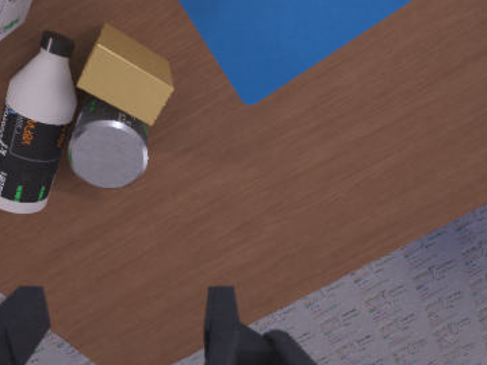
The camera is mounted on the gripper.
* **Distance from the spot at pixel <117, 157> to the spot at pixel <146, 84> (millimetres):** 75 millimetres
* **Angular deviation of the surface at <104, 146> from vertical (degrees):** 90°
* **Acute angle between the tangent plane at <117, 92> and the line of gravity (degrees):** 90°
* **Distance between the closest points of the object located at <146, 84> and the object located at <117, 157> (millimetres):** 9 millimetres
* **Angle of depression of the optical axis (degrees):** 58°
